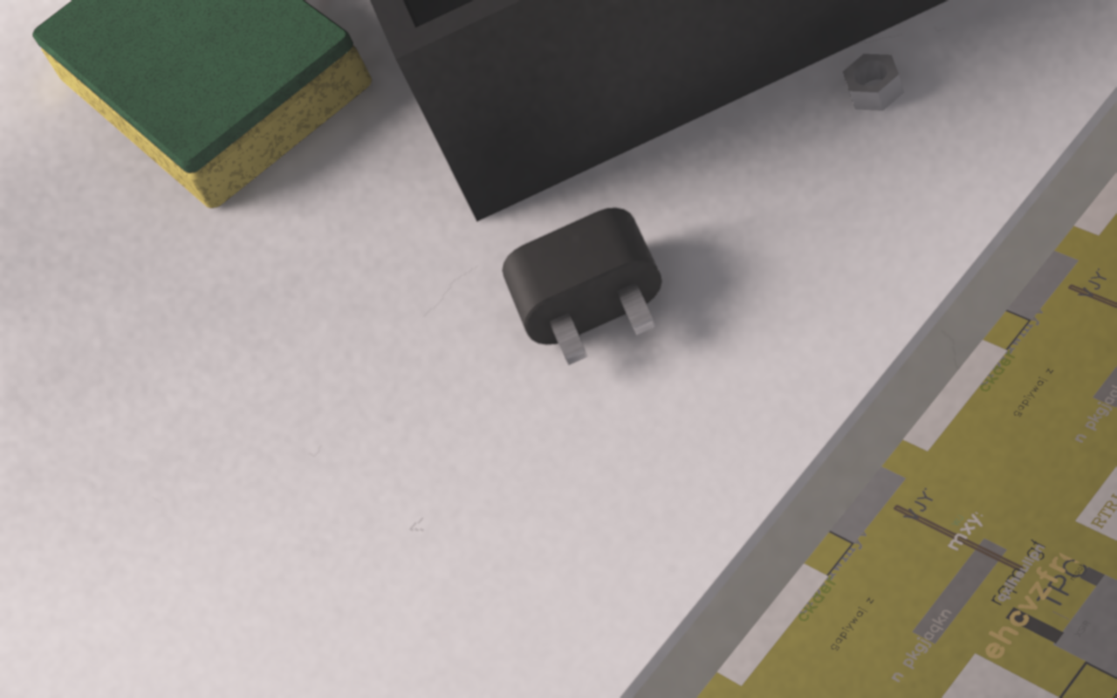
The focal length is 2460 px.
Query: What's the range from the camera to the nut at (870,72)?
[A] 45.4 cm
[B] 76.9 cm
[C] 130.2 cm
[D] 26.8 cm
Result: B
Query: Would the sponge at (206,79) be more than 100 cm from the camera in this shot?
[A] No
[B] Yes
Result: A
Query: Say the depth of the plug at (583,280).
[A] 72.8 cm
[B] 26.9 cm
[C] 16.4 cm
[D] 44.2 cm
Result: A
Query: How far away does the spot at (1024,204) sit from the point where this was shot?
[A] 72.3 cm
[B] 37.5 cm
Result: A
Query: Estimate how far from the lens the spot at (5,532) is.
[A] 51.9 cm
[B] 112.5 cm
[C] 76.4 cm
[D] 35.3 cm
Result: C
Query: Compute the depth of the spot at (1110,177) in camera coordinates.
[A] 138.7 cm
[B] 75.4 cm
[C] 41.0 cm
Result: B
